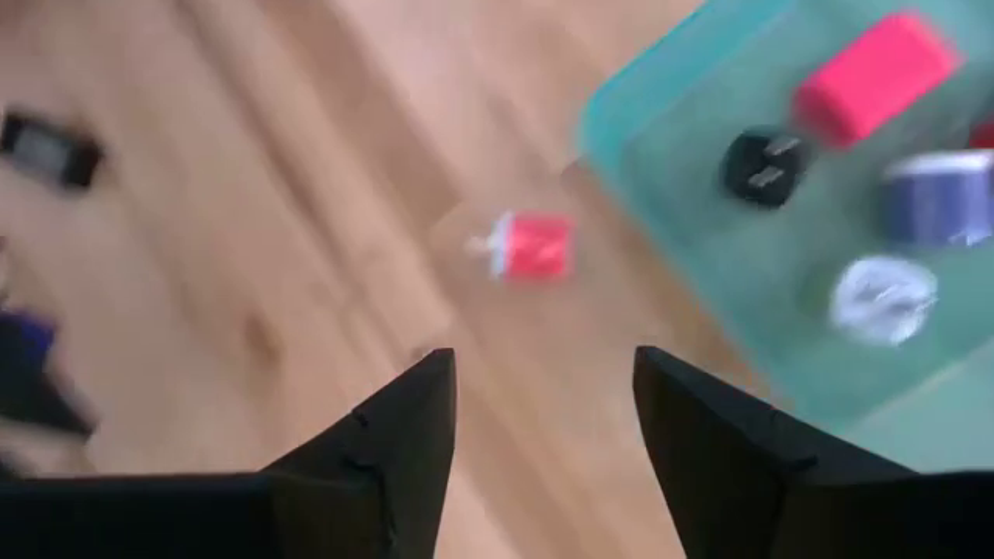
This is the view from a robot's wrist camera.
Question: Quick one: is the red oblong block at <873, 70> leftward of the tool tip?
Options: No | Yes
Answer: No

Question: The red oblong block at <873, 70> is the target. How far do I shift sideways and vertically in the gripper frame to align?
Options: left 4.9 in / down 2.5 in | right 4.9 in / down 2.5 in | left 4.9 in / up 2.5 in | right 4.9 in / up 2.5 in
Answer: right 4.9 in / up 2.5 in

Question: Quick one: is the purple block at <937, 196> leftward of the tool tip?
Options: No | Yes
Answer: No

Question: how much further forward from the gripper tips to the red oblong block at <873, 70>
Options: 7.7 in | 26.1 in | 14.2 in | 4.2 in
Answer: 4.2 in

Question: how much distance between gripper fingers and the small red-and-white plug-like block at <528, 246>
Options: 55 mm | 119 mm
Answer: 119 mm

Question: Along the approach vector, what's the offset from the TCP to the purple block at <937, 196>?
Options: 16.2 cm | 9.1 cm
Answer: 9.1 cm

